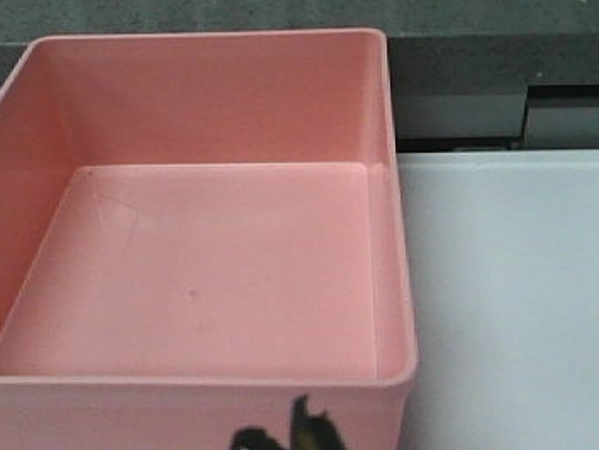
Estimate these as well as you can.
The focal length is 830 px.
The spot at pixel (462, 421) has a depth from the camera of 427 millimetres.
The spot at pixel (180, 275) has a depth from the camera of 520 millimetres.
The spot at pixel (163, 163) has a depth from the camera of 620 millimetres.
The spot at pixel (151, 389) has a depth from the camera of 320 millimetres.
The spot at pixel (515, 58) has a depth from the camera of 581 millimetres.
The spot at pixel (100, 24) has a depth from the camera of 610 millimetres.
